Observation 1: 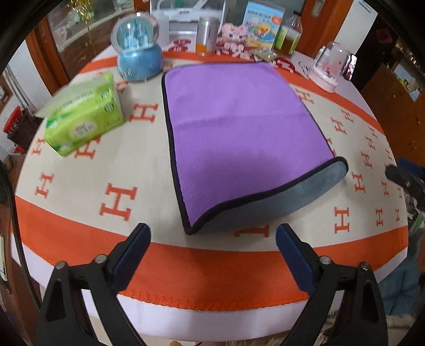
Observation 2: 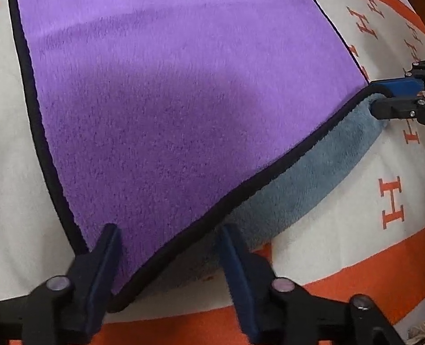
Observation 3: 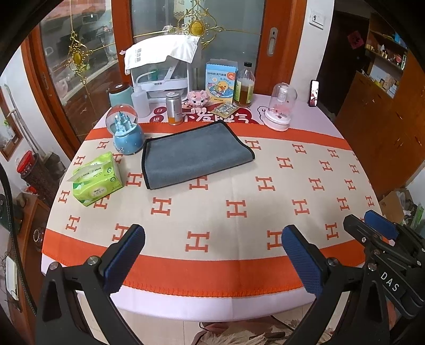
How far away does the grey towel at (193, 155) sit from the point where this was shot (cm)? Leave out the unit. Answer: 44.8
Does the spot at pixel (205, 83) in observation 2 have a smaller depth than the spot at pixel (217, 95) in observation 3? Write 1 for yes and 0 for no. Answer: 1
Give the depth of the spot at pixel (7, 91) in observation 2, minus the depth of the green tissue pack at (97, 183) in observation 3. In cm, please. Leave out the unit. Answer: -20.3
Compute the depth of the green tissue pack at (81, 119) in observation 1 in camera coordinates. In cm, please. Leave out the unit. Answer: 16.5
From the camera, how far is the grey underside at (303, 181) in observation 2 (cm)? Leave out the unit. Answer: 16.9
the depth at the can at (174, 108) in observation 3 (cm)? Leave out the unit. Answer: 49.4
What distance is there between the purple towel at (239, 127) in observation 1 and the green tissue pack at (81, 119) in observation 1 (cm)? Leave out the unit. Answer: 23.7
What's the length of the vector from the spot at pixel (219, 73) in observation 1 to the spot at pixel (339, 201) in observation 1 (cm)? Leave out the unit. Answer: 34.3
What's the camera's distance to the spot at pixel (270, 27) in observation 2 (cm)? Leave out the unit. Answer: 20.7
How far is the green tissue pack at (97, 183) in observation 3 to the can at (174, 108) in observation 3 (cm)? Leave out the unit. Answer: 33.4
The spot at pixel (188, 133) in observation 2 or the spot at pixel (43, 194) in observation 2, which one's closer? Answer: spot at pixel (43, 194) in observation 2
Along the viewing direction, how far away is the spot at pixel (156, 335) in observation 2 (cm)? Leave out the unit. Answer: 12.6
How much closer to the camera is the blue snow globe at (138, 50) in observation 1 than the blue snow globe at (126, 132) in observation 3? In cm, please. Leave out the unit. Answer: 19.6
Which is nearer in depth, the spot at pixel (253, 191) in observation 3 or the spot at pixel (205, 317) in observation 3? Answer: spot at pixel (205, 317) in observation 3
